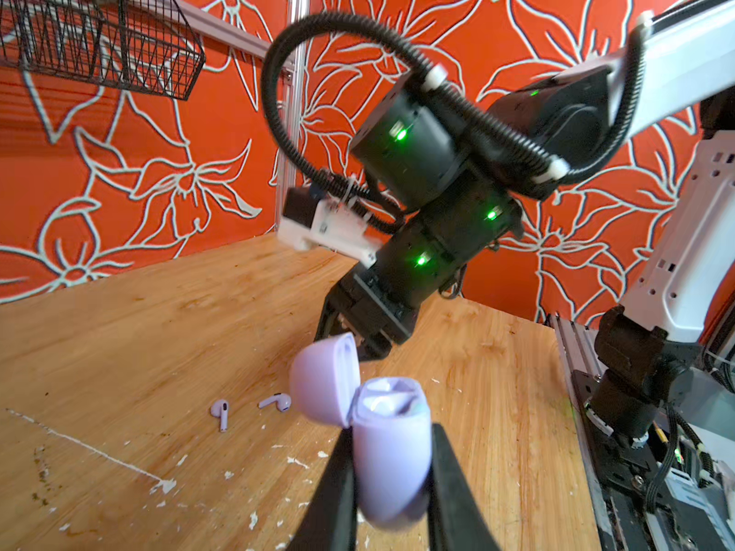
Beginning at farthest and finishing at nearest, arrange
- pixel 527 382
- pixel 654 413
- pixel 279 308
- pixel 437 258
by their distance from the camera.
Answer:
pixel 279 308
pixel 527 382
pixel 654 413
pixel 437 258

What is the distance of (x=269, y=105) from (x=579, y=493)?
0.42 metres

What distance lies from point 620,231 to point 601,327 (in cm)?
32.3

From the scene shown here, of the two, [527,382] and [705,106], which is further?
[527,382]

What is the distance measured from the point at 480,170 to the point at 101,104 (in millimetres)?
571

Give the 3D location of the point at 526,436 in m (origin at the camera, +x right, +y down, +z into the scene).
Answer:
(0.190, 0.178, 0.358)

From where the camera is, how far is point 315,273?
2.176ft

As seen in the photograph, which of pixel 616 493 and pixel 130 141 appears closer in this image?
pixel 616 493

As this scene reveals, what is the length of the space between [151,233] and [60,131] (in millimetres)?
189

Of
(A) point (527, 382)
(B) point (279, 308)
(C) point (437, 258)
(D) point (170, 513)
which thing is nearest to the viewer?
(C) point (437, 258)

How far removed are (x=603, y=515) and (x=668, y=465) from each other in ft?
0.32

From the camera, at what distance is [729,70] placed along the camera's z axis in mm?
203

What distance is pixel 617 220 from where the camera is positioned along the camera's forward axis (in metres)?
0.57

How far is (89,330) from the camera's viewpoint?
41.1cm

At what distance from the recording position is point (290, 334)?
464 millimetres

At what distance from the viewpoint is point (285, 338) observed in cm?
45.7

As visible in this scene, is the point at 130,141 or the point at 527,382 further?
the point at 130,141

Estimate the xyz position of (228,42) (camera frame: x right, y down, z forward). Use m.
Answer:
(-0.263, -0.416, 0.596)

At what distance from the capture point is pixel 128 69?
0.46m

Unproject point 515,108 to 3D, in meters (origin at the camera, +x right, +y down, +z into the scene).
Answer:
(0.107, -0.112, 0.211)

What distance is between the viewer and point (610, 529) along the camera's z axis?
280 millimetres

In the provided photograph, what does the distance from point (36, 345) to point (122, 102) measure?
34.7 centimetres

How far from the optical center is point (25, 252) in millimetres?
461
